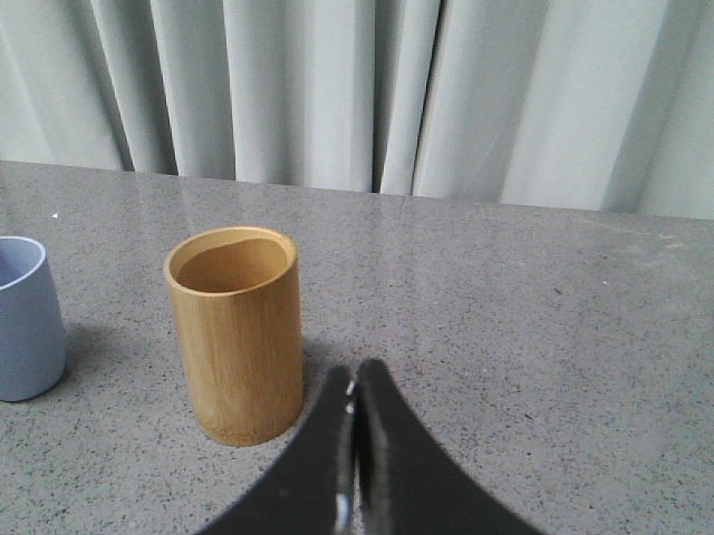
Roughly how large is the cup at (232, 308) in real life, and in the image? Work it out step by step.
Real size ≈ 14.6 cm
Edges: (229, 228), (239, 445)
Apparent size = √((239 - 229)² + (445 - 228)²) = 217 px
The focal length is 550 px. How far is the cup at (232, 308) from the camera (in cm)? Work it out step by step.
Depth = focal length · real size / apparent size = 550 · 14.6 / 217 = 37.0 cm
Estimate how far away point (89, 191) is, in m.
0.710
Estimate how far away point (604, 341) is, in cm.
47.6
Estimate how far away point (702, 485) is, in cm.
35.5
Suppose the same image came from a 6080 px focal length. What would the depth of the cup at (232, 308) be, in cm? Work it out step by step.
Depth = focal length · real size / apparent size = 6080 · 14.6 / 217 = 409.1 cm
